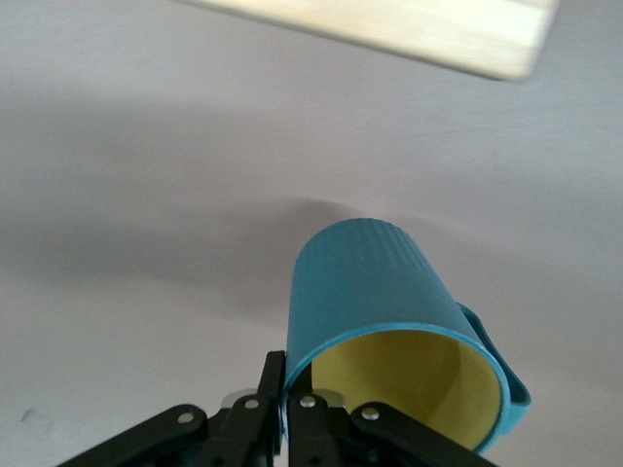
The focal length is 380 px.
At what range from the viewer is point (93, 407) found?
0.321m

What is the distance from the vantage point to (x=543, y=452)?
0.324 metres

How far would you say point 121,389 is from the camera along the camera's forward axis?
314 mm

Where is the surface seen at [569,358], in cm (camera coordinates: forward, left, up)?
(29.6, -20.3, -9.8)

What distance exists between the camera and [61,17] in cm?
22.7

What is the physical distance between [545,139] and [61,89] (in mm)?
316

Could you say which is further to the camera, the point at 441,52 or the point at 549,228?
the point at 549,228

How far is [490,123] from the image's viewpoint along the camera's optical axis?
0.244 m

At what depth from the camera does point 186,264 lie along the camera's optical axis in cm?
27.5

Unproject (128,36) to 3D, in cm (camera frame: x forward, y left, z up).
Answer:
(22.9, 11.3, 12.2)

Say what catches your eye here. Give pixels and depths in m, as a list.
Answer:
- cup (389, 321): 0.116 m

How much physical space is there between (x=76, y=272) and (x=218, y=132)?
0.507ft

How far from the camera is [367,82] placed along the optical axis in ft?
0.780

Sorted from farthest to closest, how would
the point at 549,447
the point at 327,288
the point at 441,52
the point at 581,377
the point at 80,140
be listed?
the point at 549,447 > the point at 581,377 > the point at 80,140 > the point at 441,52 > the point at 327,288

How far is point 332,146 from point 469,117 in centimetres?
9.1

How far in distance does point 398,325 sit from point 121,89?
0.228 meters

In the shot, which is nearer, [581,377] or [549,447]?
[581,377]

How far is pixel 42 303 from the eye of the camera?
0.291 metres
